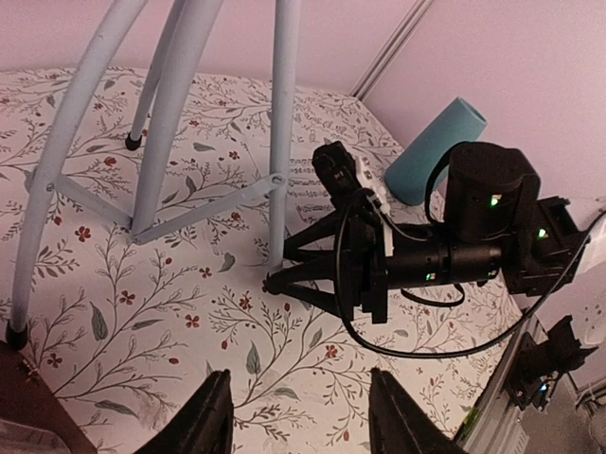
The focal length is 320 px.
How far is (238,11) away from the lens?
48.6 cm

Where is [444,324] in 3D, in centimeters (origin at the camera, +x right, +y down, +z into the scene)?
(21.7, 15.4, 43.7)

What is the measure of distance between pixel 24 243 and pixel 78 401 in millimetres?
133

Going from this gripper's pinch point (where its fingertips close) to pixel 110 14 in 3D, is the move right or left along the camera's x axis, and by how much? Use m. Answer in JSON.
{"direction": "left", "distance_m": 0.077}

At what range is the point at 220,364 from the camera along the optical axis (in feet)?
0.847

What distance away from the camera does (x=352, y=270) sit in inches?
9.44

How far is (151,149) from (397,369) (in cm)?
34.2

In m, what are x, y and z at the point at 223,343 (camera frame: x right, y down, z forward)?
(-0.069, 0.110, 0.272)

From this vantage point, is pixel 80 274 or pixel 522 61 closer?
pixel 80 274

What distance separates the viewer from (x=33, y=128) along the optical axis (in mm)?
293

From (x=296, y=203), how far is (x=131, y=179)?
21.7 centimetres

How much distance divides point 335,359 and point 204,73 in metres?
0.545

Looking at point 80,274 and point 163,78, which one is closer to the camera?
point 163,78

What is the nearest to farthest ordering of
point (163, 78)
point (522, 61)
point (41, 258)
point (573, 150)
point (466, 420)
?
point (163, 78) → point (41, 258) → point (466, 420) → point (573, 150) → point (522, 61)

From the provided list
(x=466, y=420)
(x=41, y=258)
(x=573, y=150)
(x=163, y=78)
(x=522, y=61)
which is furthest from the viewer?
(x=522, y=61)

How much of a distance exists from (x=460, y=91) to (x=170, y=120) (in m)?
0.727

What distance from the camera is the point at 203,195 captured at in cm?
36.9

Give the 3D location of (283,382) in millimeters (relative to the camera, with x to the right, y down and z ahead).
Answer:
(-15, 149, 275)

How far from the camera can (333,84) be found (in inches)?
31.45

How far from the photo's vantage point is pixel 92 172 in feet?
1.005

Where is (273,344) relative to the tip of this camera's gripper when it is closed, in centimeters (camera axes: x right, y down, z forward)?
(-2.6, 6.6, 20.2)

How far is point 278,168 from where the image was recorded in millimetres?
211

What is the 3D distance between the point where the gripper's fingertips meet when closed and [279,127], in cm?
14.4

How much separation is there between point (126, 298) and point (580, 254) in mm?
404

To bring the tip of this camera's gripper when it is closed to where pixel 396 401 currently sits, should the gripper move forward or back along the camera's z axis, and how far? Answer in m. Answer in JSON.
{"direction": "back", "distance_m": 0.022}

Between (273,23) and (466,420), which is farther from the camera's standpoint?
(273,23)

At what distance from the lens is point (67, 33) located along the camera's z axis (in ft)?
1.122
